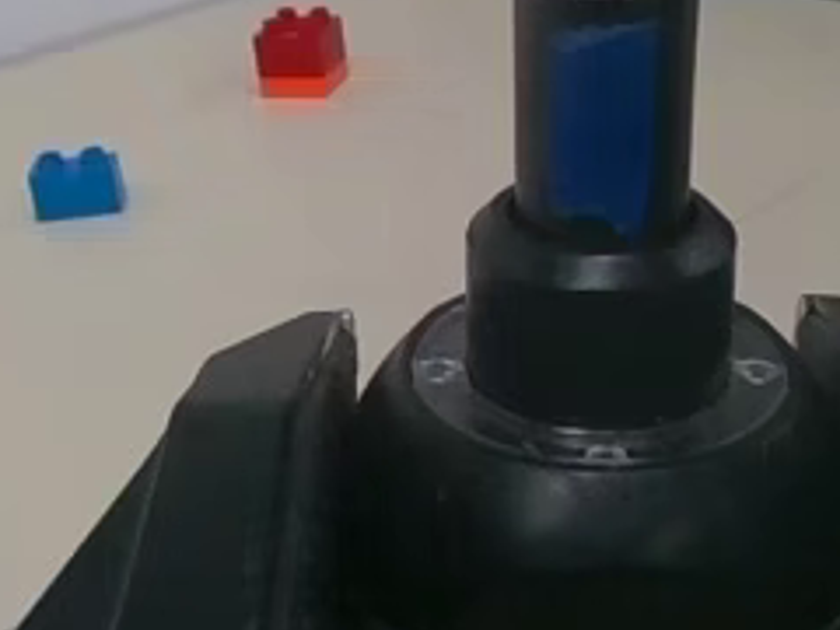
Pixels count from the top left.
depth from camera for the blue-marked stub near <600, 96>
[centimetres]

7.6

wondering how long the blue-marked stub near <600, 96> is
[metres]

0.011

